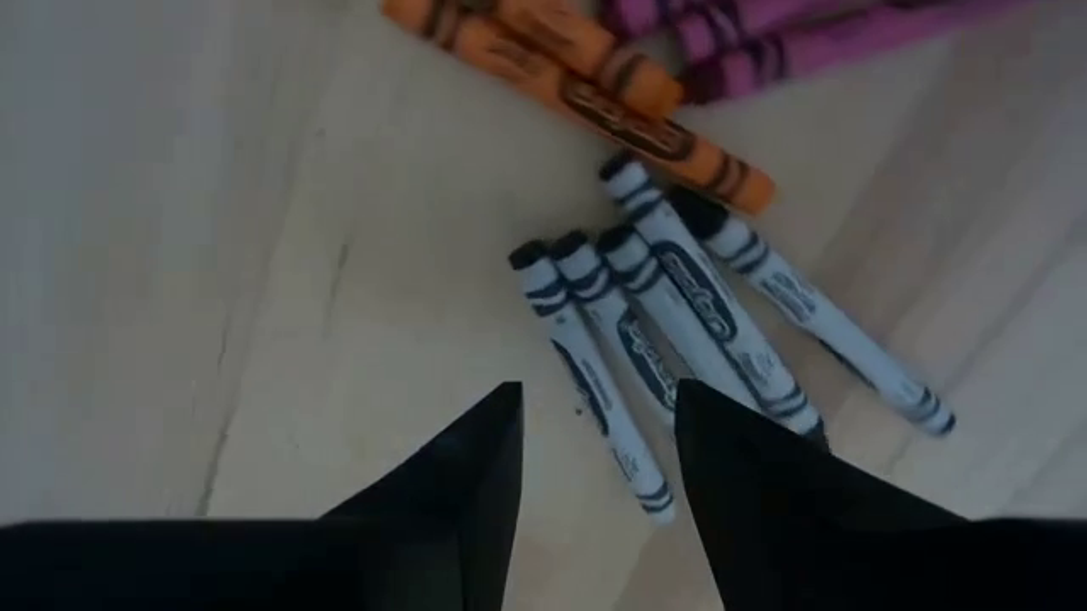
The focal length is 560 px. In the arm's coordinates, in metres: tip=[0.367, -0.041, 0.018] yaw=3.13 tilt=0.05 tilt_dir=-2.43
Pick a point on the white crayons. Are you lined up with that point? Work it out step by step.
White crayons: pixel (680, 331)
Spot straight below the gripper: (589, 364)
Error right in the picture ≈ 0.020 m
Error up in the picture ≈ 0.008 m
Picture right, in the arm's axes = (cos(yaw), sin(yaw)) = (cos(3.13), sin(3.13)) = (-1.000, 0.012)
Picture up, in the arm's axes = (-sin(yaw), cos(yaw)) = (-0.012, -1.000)
Move = error right × picture right + error up × picture up = 0.020 × (-1.000, 0.012) + 0.008 × (-0.012, -1.000) = (-0.020, -0.008) m
Goal = tip + move = (0.367, -0.041) + (-0.020, -0.008) = (0.347, -0.049) m
Distance to move = √((-0.020)² + (-0.008)²) = 0.022 m
Lined up (within 0.02 m)? 0.022 ≥ 0.02, so no
